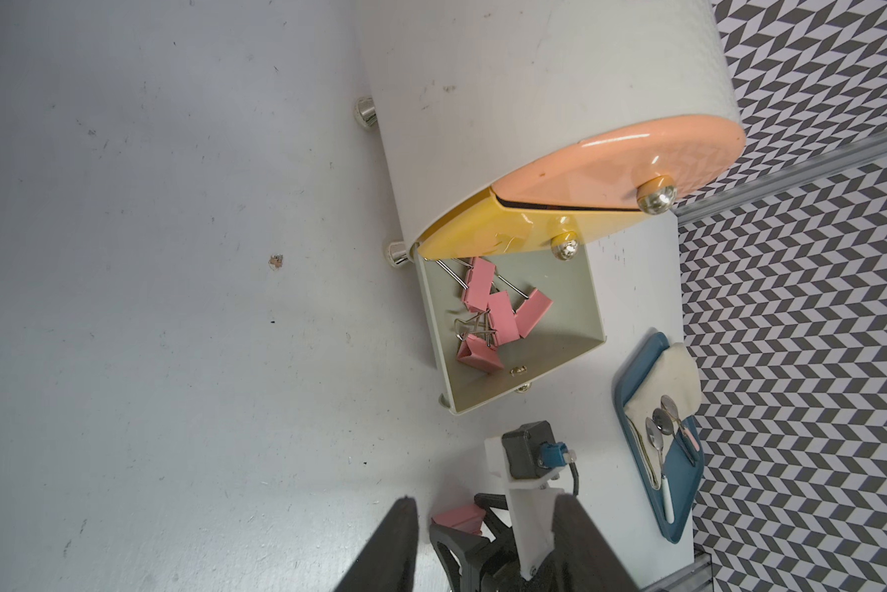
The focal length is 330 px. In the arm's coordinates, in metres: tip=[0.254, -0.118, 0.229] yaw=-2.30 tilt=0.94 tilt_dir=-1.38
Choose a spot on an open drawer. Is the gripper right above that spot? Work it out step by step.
Open drawer: pixel (558, 304)
Going straight down, the gripper lands at: (468, 503)
Error right in the image ≈ 0.251 m
Error up in the image ≈ 0.125 m
Image right, in the arm's axes = (cos(yaw), sin(yaw)) = (cos(-2.30), sin(-2.30)) = (-0.666, -0.746)
Image up, in the arm's axes = (-sin(yaw), cos(yaw)) = (0.746, -0.666)
Move = error right × image right + error up × image up = 0.251 × (-0.666, -0.746) + 0.125 × (0.746, -0.666) = (-0.074, -0.270) m
Target = tip + move = (0.254, -0.118) + (-0.074, -0.270) = (0.180, -0.388) m
Distance to move = √((-0.074)² + (-0.270)²) = 0.280 m
Lined up (within 0.02 m)? 0.280 ≥ 0.02, so no
